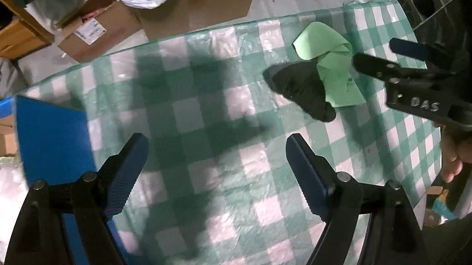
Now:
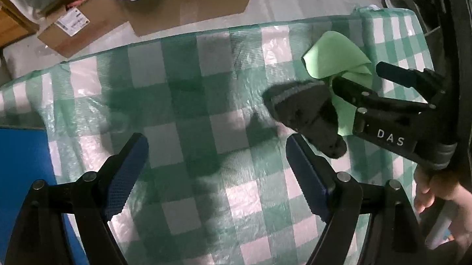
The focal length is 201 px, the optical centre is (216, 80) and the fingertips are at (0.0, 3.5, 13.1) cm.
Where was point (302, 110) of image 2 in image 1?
[293, 80]
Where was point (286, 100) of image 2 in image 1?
[282, 75]
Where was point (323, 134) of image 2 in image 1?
[313, 99]
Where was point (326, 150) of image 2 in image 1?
[317, 114]
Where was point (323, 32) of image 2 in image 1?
[309, 23]
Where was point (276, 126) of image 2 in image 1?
[275, 98]
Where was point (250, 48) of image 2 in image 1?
[251, 38]
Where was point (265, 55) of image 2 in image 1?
[263, 43]
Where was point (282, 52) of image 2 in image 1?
[276, 40]
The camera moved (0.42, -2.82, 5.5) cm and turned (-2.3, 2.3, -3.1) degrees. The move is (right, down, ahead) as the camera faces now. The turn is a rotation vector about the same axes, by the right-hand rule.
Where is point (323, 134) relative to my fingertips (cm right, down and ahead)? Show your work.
Same point in image 1: (313, 99)
Lens distortion: too large to triangulate
Depth: about 15.6 cm
Right of the camera: about 9.5 cm
Down from the camera: about 4.8 cm
From the fingertips = (right, down, depth) - fingertips = (9.5, 4.8, 15.6) - (0.0, 3.5, 13.1) = (9.5, 1.3, 2.5) cm
Would the fingertips close on that exact spot? no
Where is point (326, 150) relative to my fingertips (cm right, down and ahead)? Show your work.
Same point in image 1: (317, 114)
Lens distortion: too large to triangulate
Depth: about 16.1 cm
Right of the camera: about 10.4 cm
Down from the camera: about 6.6 cm
From the fingertips = (right, down, depth) - fingertips = (10.4, 6.6, 16.1) - (0.0, 3.5, 13.1) = (10.4, 3.1, 3.0) cm
Would the fingertips close on that exact spot? no
